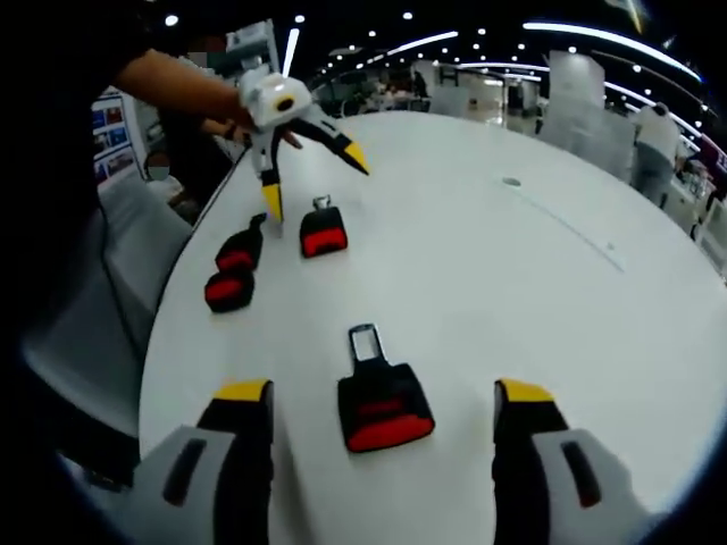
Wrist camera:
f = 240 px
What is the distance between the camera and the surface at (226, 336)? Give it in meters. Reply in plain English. Approximately 0.192 metres.
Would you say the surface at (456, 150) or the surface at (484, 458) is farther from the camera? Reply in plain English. The surface at (456, 150), it's more distant.
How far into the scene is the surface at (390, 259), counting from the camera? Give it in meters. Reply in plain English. The surface at (390, 259) sits about 0.241 metres away.
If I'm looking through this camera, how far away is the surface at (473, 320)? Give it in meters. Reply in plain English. 0.177 metres or so.
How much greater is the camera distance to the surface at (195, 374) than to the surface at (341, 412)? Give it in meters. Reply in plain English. That's about 0.047 metres.
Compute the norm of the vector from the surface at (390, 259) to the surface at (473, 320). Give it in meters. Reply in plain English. ~0.104 metres
